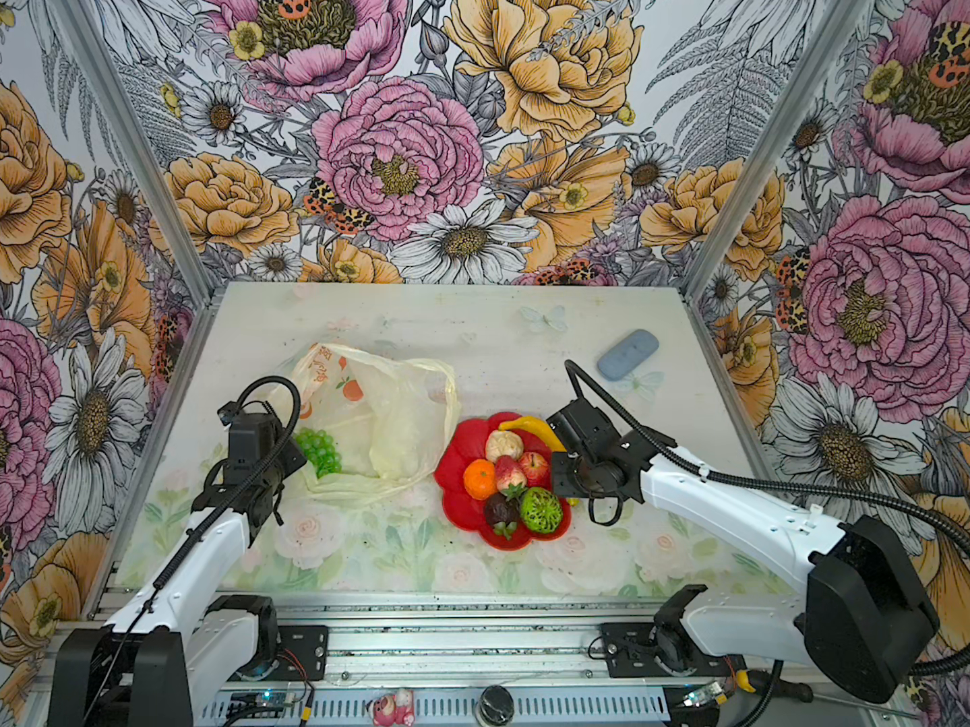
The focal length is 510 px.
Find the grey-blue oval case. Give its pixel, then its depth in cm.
(631, 352), 108.8 cm
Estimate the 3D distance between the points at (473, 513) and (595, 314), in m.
0.571
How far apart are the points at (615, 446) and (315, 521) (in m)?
0.530
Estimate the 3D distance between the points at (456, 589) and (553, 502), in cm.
20.8
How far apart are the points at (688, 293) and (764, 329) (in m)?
0.270
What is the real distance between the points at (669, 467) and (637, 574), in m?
0.364
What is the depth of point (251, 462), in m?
0.672
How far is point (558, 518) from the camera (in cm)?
82.4
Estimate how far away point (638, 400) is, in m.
1.057
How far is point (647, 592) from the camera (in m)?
0.815
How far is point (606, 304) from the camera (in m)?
1.228
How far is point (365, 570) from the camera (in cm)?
83.4
